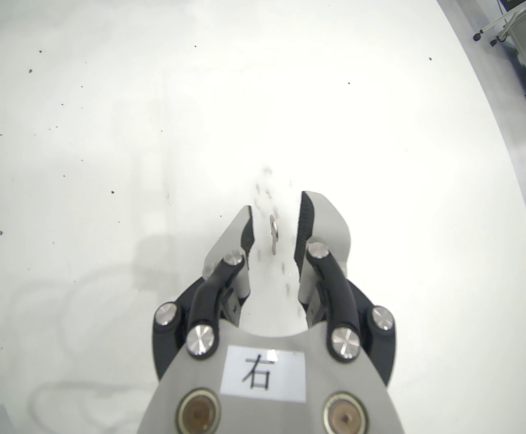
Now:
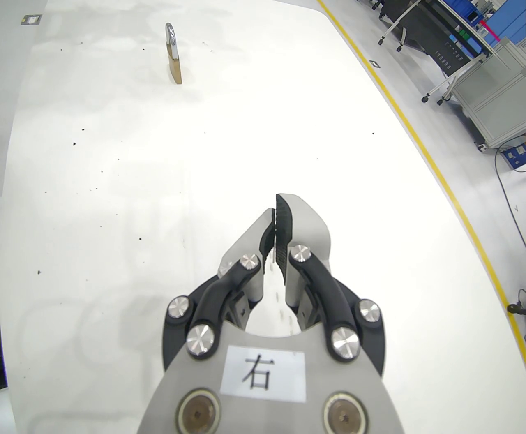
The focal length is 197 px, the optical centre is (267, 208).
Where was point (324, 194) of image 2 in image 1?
[359, 138]
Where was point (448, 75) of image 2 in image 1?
[507, 9]
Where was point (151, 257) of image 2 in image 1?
[128, 217]
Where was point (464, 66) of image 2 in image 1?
[522, 5]
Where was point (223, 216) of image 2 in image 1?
[220, 165]
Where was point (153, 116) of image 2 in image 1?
[126, 26]
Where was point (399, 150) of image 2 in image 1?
[461, 86]
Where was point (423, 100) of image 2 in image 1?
[475, 38]
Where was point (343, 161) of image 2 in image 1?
[389, 94]
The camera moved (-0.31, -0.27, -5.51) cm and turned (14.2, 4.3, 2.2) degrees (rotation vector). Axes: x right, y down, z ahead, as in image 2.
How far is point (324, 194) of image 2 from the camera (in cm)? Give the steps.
Same point in image 1: (359, 138)
Lens distortion: small
Without the rotation = (359, 138) rotated by (-14.2, -4.3, -2.2) degrees = (336, 188)
Disparity in x = 336 − 324 = 12 px
Pixels from centre = 336 − 267 = 69 px
Depth = (focal length × move right − pixels from centre × move ahead) ÷ disparity = (197 × (-0.31) − 69 × (-5.51)) ÷ 12 = (-61.07 − (-380.19)) ÷ 12 = 319.12 ÷ 12 = 26.6 cm
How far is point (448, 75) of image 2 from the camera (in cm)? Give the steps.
Same point in image 1: (507, 9)
Lens distortion: too large to triangulate
Depth ≈ 207.8 cm
